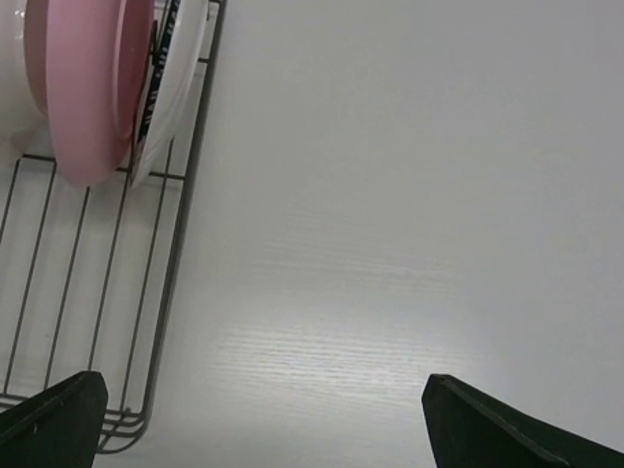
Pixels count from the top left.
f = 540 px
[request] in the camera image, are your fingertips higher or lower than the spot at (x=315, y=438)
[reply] higher
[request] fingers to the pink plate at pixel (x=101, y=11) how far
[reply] 237 mm
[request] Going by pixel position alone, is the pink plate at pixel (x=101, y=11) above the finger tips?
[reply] yes
